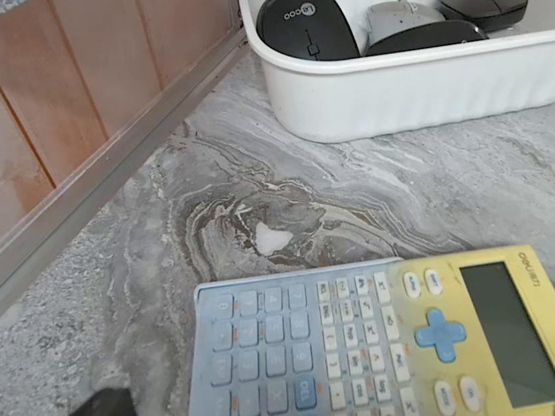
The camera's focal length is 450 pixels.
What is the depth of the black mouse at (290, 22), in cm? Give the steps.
Real size ≈ 5.8 cm
Edge pixels: (256, 22), (347, 22)
Apparent size = 347 - 256 = 91 px
Depth = focal length · real size / apparent size = 450 · 5.8 / 91 = 28.7 cm
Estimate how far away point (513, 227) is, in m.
0.250
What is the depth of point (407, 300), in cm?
20.5
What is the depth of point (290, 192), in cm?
26.8
